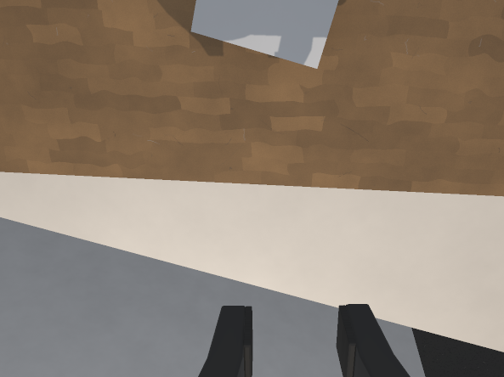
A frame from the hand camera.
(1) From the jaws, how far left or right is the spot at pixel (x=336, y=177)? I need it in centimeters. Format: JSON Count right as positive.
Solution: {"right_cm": 5.4}
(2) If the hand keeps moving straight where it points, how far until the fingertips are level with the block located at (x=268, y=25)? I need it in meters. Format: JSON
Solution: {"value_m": 0.180}
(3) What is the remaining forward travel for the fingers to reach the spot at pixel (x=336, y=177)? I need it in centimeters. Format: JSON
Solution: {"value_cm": 24.7}
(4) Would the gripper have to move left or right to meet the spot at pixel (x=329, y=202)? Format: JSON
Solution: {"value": "right"}
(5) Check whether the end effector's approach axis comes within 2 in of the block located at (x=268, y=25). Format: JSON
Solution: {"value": false}
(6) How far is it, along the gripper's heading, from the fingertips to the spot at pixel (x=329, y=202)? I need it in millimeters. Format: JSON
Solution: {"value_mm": 250}
